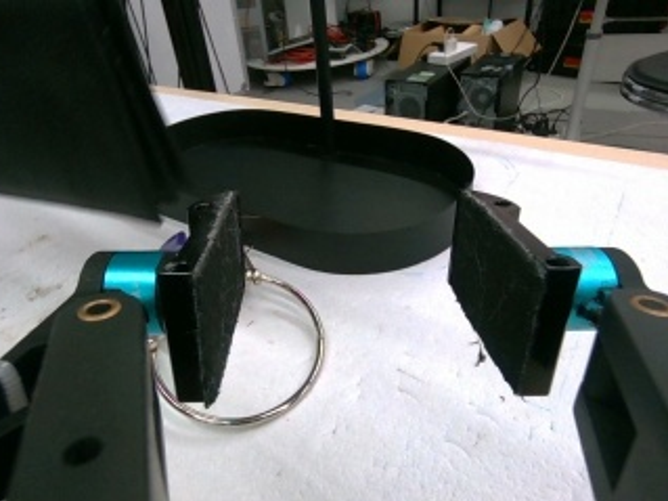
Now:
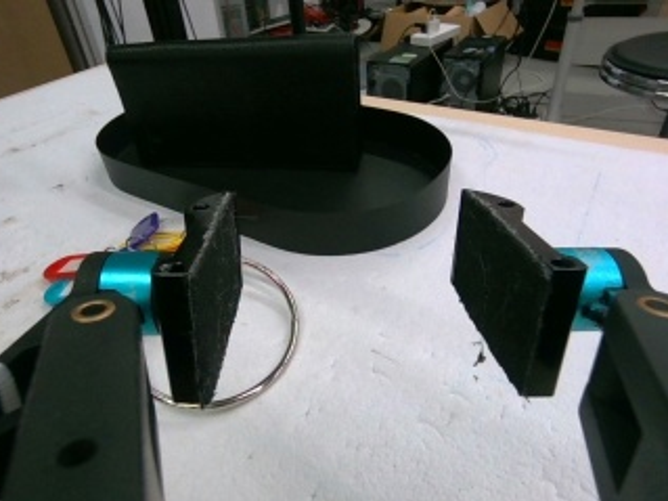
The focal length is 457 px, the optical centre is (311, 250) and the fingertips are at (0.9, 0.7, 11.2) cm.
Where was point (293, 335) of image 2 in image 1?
[319, 353]
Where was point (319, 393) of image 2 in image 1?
[345, 411]
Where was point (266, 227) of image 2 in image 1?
[290, 245]
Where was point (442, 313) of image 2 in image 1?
[467, 332]
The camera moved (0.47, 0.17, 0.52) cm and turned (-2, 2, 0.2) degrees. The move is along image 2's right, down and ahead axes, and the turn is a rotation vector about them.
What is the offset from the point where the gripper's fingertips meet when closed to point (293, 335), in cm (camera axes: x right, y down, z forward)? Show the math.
Match in image 1: (319, 353)
Lens distortion: small
Corrected for the turn = (319, 353) rotated by (2, -2, -0.2) degrees = (303, 336)
Parallax in x = 303 - 293 = 10 px
Pixels from centre = 303 - 311 = -8 px
Depth = (focal length * move right - pixels from centre * move ahead) / parallax = (457 * 0.47 - (-8) * 0.52) / 10 = (214.79 - (-4.16)) / 10 = 218.95 / 10 = 21.9 cm
Right of the camera = (x - centre x) * depth / focal length = (293 - 311) * 21.9 / 457 = -0.9 cm
Down from the camera = (y - centre y) * depth / focal length = (335 - 250) * 21.9 / 457 = 4.1 cm
Offset = (right, down, depth) - fingertips = (-0.9, 4.1, 21.9) - (0.9, 0.7, 11.2) = (-1.8, 3.4, 10.7) cm
Between the fingers? no
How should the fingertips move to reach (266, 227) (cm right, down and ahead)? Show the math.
Match in image 1: (290, 245)
Lens distortion: small
Corrected for the turn = (290, 245) rotated by (2, -2, -0.2) degrees = (274, 229)
Parallax in x = 274 - 266 = 8 px, too small to triangulate
Estimated depth ~ 27.4 cm
Right of the camera = (x - centre x) * depth / focal length = (266 - 311) * 27.4 / 457 = -2.7 cm
Down from the camera = (y - centre y) * depth / focal length = (227 - 250) * 27.4 / 457 = -1.4 cm
Offset = (right, down, depth) - fingertips = (-2.7, -1.4, 27.4) - (0.9, 0.7, 11.2) = (-3.6, -2.1, 16.2) cm
Between the fingers? no
